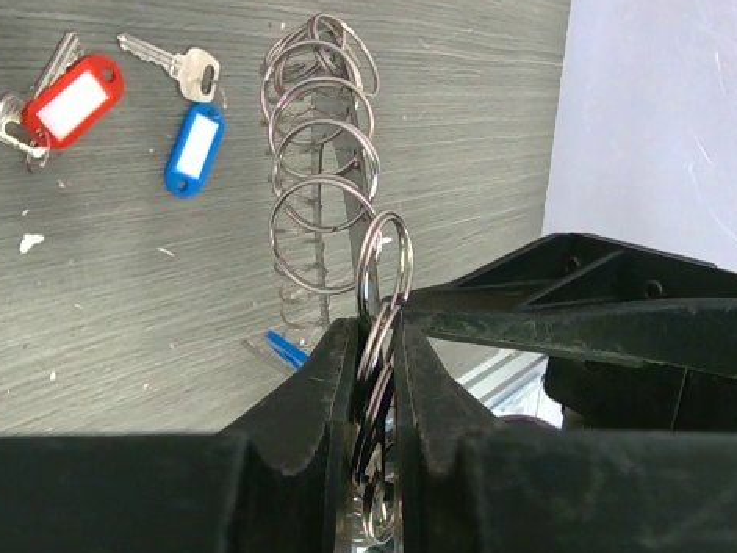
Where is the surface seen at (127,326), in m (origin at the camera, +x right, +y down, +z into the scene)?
(-0.118, 0.024, 0.303)

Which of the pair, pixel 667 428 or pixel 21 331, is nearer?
pixel 667 428

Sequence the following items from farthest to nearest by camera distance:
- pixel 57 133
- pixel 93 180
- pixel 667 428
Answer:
pixel 93 180, pixel 57 133, pixel 667 428

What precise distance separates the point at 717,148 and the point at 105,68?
21.86 inches

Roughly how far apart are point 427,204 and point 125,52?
26.4 cm

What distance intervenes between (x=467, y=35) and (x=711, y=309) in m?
0.372

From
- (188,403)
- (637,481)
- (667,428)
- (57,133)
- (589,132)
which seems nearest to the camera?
(637,481)

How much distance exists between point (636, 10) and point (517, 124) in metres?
0.185

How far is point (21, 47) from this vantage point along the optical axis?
238 millimetres

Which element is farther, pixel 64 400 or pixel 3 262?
pixel 64 400

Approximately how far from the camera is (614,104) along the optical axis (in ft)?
2.072

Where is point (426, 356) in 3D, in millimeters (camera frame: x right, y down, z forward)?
(11, 15, 118)

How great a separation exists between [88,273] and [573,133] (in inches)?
21.06

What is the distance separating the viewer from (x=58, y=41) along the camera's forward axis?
248 mm

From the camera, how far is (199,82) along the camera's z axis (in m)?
0.299

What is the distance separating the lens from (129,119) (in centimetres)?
27.8

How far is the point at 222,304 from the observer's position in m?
0.346

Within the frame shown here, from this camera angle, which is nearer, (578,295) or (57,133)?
(578,295)

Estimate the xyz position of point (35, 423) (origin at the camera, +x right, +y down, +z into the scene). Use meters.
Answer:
(-0.150, 0.066, 0.278)

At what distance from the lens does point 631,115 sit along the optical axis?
62.4 centimetres

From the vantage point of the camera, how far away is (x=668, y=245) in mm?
633

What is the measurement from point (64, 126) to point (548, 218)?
22.34 inches

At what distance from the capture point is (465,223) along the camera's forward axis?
52.8 centimetres
